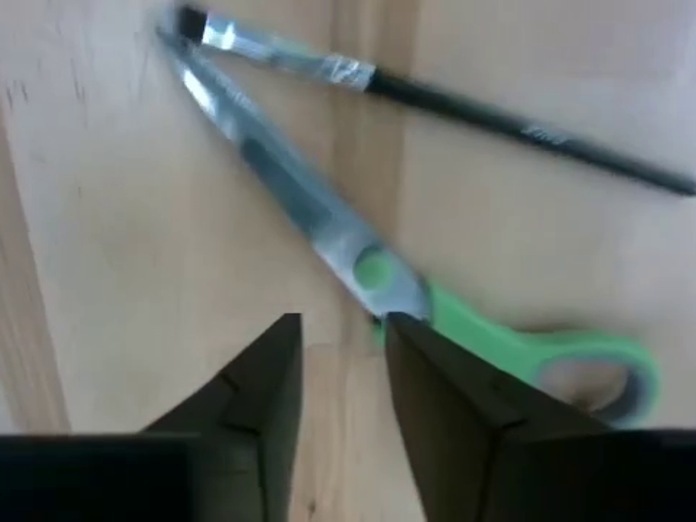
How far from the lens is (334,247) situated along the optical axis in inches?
5.18

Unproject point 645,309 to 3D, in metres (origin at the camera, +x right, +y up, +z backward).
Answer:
(0.099, -0.016, -0.165)

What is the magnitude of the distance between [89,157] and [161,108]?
23mm

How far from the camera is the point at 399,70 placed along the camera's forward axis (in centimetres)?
12.2

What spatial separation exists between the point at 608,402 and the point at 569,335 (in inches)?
1.41

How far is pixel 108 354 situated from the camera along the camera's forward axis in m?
0.14

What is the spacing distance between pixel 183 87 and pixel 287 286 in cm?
6.1

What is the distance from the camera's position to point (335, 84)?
12.1 centimetres

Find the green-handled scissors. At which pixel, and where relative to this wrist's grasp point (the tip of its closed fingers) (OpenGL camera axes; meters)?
(429,308), offset (0.022, 0.004, -0.033)

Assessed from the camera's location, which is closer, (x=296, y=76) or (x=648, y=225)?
(x=296, y=76)

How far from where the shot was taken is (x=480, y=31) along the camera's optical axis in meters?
0.12

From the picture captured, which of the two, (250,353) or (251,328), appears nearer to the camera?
(250,353)

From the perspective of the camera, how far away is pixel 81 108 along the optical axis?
111 mm

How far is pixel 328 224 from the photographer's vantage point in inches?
5.12

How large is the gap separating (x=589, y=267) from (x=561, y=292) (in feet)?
0.04

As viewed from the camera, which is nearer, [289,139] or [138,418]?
[289,139]

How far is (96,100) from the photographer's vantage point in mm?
111

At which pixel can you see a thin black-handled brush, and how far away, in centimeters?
(429, 89), 12.4 centimeters

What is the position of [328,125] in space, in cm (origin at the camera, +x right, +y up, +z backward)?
(-0.5, 3.6, -12.4)
